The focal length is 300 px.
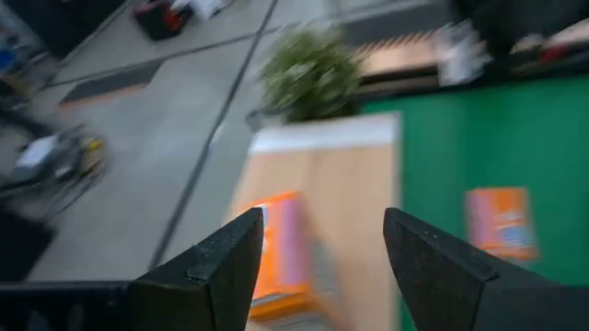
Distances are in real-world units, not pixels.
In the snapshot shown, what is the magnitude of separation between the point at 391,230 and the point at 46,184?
3190mm

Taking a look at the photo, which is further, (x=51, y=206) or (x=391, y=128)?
(x=51, y=206)

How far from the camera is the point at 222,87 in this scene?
8.158ft

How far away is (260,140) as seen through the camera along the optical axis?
0.422 metres

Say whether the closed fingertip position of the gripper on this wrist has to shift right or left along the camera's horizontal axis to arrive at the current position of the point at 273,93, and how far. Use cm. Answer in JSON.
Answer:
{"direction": "left", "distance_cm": 4.3}

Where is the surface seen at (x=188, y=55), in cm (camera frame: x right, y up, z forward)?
(-113.7, 117.8, 309.4)

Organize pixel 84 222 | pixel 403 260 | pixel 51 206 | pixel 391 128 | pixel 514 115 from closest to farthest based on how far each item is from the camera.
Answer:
pixel 403 260, pixel 391 128, pixel 514 115, pixel 84 222, pixel 51 206

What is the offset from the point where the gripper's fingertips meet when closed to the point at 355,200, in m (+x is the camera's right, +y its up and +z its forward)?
(0.051, -0.015, 0.205)

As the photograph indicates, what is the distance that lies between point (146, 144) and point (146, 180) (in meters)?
0.410

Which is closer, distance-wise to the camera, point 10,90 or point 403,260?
point 403,260

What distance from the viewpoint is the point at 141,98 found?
2841 millimetres

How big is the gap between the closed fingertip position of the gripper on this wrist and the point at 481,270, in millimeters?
56

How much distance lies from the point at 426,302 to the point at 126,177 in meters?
2.458

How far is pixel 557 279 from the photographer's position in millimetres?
334

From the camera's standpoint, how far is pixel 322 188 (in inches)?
13.28

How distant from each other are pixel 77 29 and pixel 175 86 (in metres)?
2.642

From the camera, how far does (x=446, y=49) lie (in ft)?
1.977

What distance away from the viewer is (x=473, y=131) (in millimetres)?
487

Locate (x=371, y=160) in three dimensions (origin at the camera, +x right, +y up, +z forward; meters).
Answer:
(0.084, 0.009, 0.339)

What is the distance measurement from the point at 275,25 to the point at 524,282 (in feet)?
10.229

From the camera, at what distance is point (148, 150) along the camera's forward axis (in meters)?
2.285

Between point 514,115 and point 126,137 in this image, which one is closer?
point 514,115

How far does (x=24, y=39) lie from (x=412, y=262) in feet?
16.955

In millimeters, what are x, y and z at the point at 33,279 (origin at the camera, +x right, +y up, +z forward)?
(-1650, -694, 1847)

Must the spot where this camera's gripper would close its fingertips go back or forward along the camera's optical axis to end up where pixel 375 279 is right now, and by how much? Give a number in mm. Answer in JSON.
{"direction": "forward", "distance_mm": 151}

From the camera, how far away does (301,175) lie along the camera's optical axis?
1.180 ft

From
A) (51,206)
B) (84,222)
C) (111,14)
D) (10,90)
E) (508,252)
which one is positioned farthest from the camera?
(111,14)
